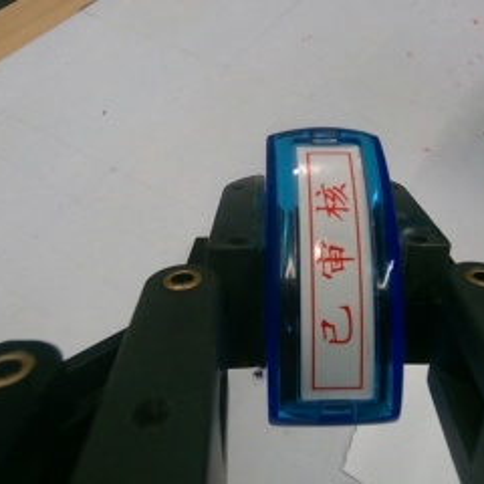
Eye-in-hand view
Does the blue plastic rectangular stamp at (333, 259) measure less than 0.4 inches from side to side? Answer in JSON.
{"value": false}
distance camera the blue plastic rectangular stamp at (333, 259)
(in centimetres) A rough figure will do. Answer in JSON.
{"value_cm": 8}
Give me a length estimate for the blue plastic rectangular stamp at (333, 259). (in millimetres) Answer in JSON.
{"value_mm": 60}
